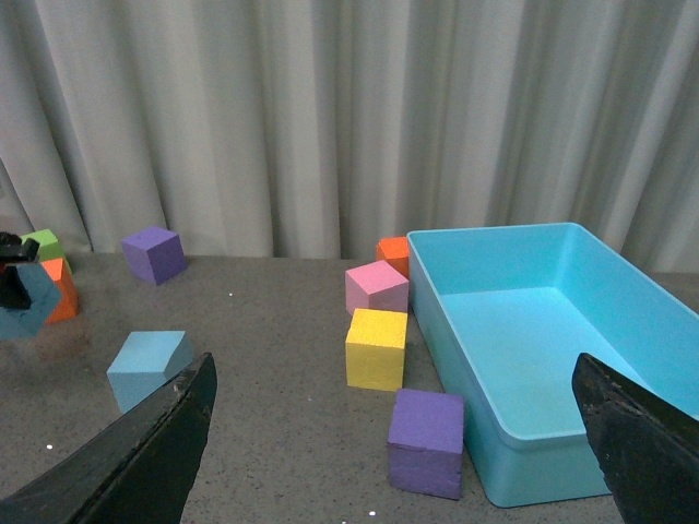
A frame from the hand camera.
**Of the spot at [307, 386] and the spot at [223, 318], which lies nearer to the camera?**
the spot at [307, 386]

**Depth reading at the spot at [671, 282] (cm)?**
approx. 64.9 cm

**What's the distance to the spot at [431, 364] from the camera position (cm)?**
approx. 49.9 cm

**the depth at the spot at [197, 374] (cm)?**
approx. 8.8 cm

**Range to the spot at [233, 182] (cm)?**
approx. 65.2 cm

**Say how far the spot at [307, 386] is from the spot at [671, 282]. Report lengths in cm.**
approx. 57.0 cm

